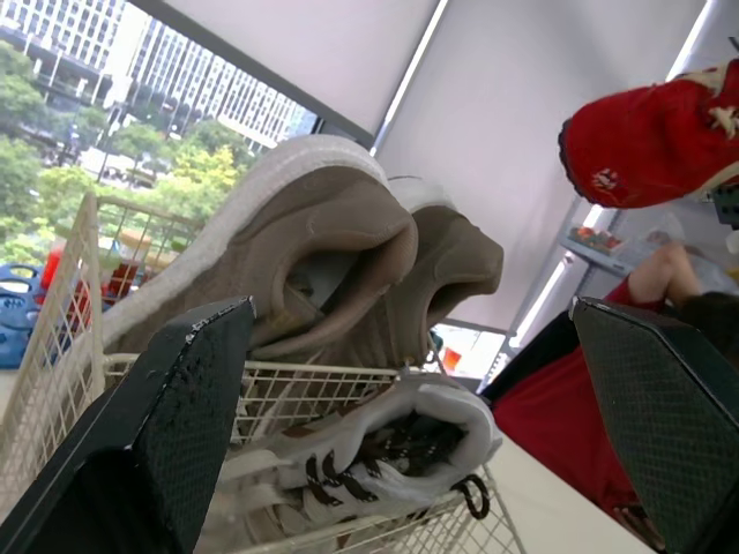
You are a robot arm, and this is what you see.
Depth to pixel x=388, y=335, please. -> 28.4 cm
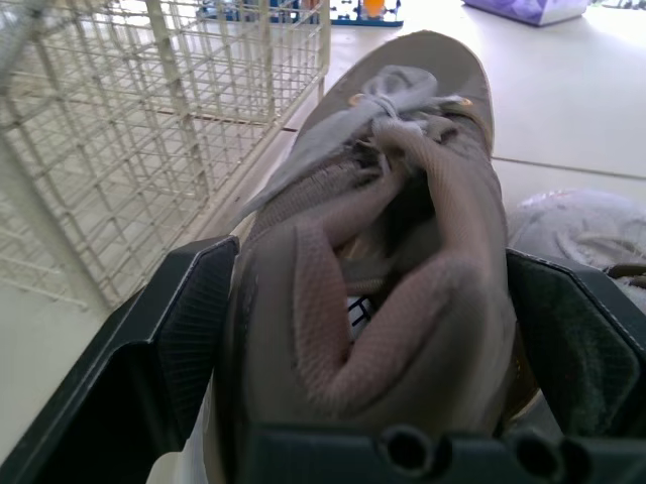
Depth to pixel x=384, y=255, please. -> 8.4 cm
